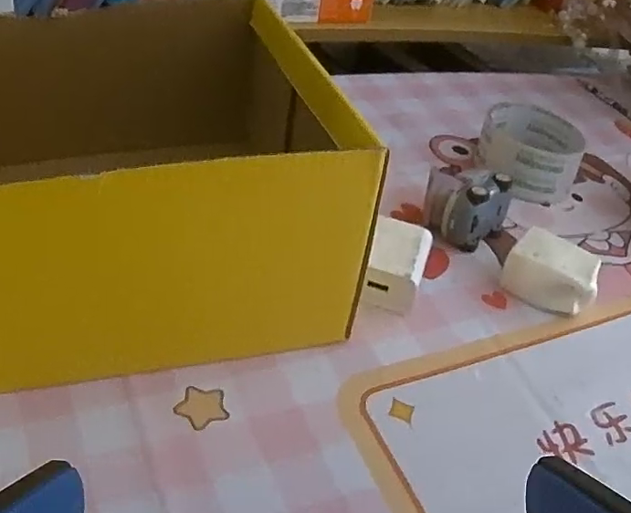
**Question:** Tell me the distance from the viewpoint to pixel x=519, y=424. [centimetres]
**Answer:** 33.0

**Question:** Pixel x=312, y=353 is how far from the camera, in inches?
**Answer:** 13.8

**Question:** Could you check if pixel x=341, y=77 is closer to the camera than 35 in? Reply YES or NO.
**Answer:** YES

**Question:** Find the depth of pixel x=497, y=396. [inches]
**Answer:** 13.5

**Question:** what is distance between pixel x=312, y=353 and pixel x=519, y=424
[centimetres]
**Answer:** 11.3

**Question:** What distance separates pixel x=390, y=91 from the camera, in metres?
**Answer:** 0.611

